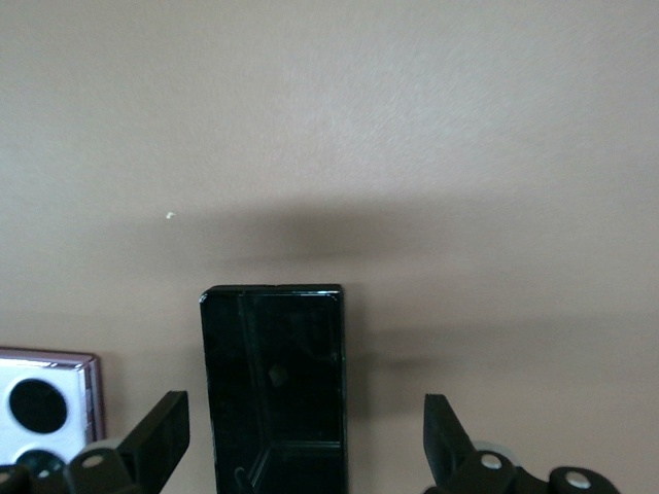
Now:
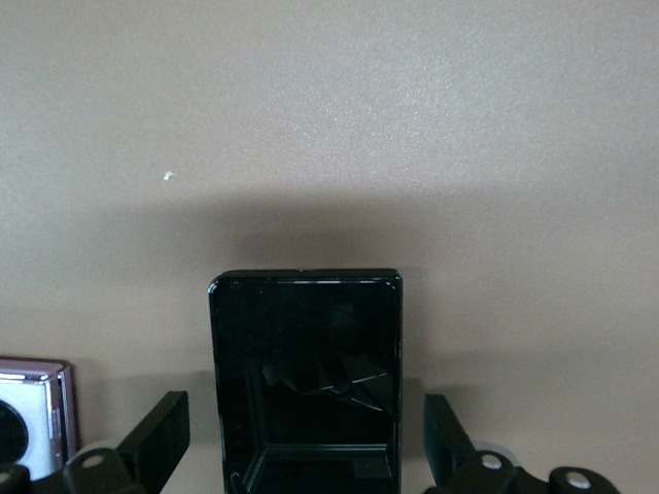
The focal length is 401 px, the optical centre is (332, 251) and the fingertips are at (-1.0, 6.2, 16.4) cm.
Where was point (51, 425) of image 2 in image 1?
[84, 402]
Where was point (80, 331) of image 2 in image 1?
[104, 331]
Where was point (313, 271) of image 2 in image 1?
[277, 286]
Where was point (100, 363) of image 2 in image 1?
[120, 355]
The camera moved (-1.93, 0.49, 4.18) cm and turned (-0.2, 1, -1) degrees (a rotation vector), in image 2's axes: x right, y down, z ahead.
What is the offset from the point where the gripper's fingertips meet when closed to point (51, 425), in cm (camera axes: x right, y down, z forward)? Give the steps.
Match in image 1: (84, 402)
Lens distortion: small
With the camera's turn undone = (84, 402) rotated by (0.2, -1, 1) degrees = (72, 398)
Disparity in y = 398 - 425 = -27 px
Pixels from centre = 398 - 251 = 147 px
Depth = (focal length × move down - pixels from centre × move ahead) / disparity = (401 × 0.49 - 147 × 4.18) / (-27) = (196.49 - 614.46) / (-27) = -417.97 / (-27) = 15.5 cm
Right of the camera ≈ -11.0 cm
Down from the camera ≈ 6.8 cm
From the fingertips = (right, down, depth) - fingertips = (-11.0, 6.8, 15.5) - (-1.0, 6.2, 16.4) = (-10.0, 0.6, -0.9) cm
Between the fingers? no
